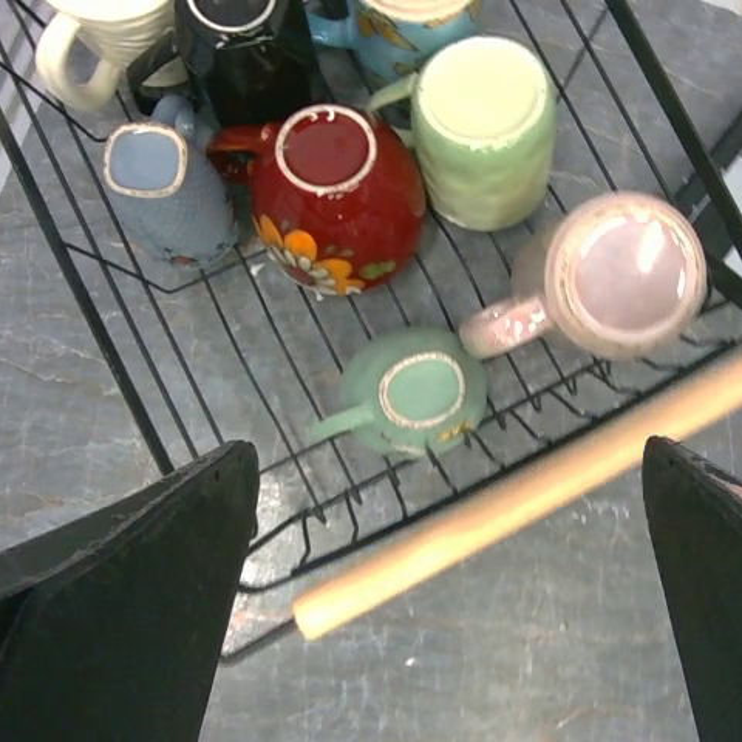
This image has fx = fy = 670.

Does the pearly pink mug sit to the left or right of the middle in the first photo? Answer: right
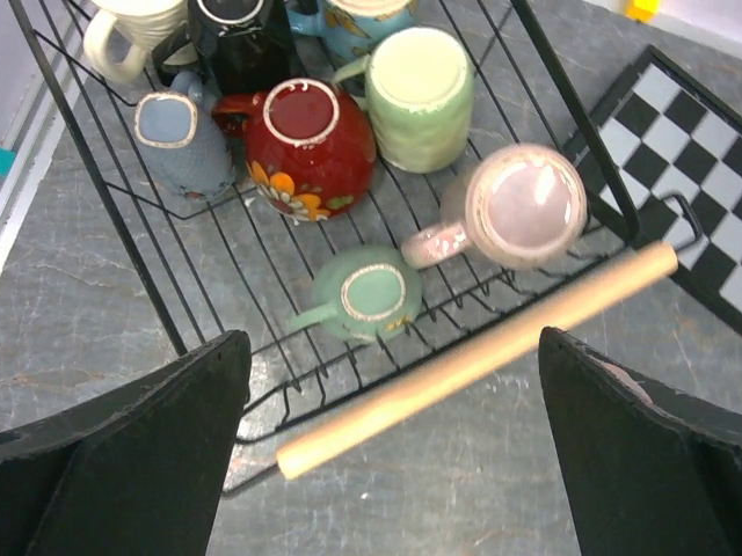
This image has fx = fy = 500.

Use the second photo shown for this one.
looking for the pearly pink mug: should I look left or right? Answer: right
